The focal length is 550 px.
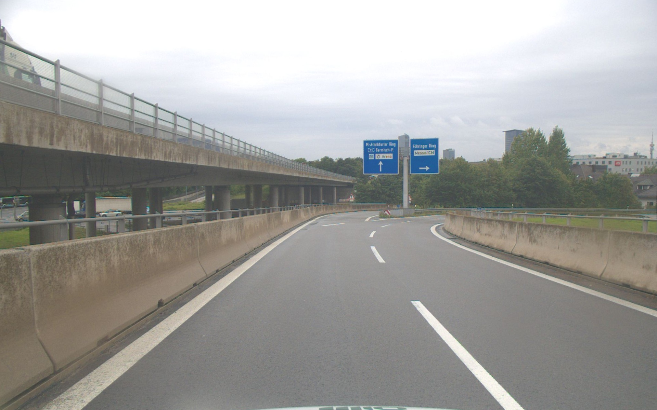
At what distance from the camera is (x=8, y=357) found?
410 centimetres

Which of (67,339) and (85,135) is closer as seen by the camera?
(67,339)

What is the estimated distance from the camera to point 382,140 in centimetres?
7176

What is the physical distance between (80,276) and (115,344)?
2.80ft

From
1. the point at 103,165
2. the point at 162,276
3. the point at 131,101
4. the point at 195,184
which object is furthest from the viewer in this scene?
the point at 195,184

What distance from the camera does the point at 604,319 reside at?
7.62 meters

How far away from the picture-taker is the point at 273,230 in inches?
947

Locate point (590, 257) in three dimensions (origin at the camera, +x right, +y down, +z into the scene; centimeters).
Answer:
(581, 121, 1249)

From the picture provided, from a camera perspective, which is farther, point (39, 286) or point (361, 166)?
point (361, 166)

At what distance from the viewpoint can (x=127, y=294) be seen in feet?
21.8

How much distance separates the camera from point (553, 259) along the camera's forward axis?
14350 mm

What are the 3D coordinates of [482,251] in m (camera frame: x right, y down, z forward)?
(5.06, 1.63, 18.74)

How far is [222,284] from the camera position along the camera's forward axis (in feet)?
34.0

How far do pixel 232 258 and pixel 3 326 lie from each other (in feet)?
30.6

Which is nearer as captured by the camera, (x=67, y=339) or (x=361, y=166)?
(x=67, y=339)

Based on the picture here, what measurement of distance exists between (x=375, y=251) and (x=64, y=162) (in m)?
10.9

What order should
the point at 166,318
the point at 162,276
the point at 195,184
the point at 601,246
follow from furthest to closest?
the point at 195,184 → the point at 601,246 → the point at 162,276 → the point at 166,318

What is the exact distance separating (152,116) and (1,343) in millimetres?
15026

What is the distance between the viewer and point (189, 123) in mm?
23192

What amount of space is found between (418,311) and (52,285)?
15.9ft

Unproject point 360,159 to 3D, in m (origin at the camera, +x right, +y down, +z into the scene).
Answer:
(3.56, -5.33, 72.59)

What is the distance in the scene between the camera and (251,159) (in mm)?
39421

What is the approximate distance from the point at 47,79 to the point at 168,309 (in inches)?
249
